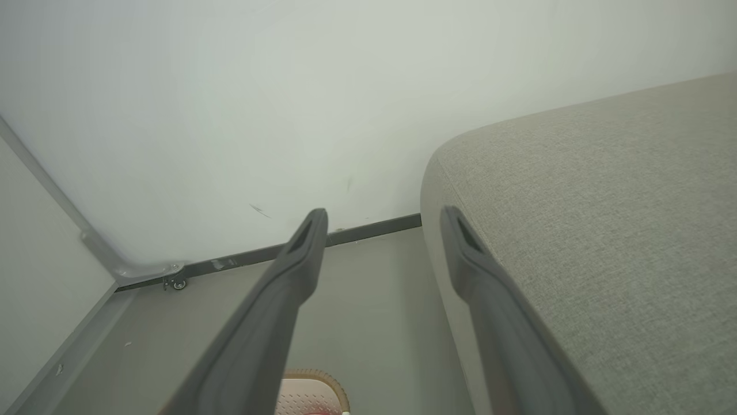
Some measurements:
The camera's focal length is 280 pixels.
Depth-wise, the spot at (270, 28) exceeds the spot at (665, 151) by two hundred eighty-nine millimetres.
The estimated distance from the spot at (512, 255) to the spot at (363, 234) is six hundred thirteen millimetres.
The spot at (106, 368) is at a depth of six hundred seventy-six millimetres.
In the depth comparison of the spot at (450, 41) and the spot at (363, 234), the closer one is the spot at (450, 41).
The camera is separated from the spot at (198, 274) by eight hundred ninety millimetres.
